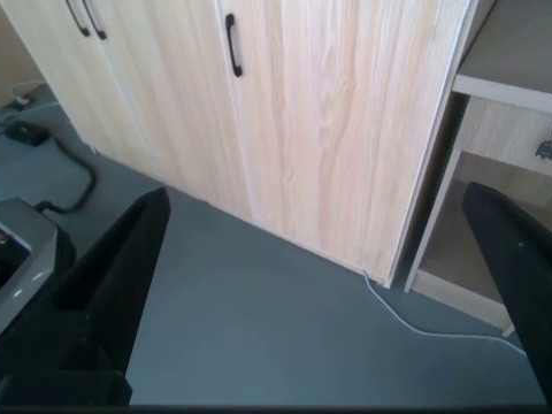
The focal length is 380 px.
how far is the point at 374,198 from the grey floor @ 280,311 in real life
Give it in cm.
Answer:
About 40.9 cm, straight-line.
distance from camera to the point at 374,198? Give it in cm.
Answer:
About 79.6 cm.
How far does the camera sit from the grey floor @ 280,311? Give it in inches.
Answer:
It's about 39.4 in away.
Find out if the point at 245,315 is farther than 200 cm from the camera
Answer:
nope
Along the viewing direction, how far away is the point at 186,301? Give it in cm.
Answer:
103.4 cm from the camera.
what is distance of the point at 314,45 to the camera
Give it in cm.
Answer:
62.8 cm from the camera.
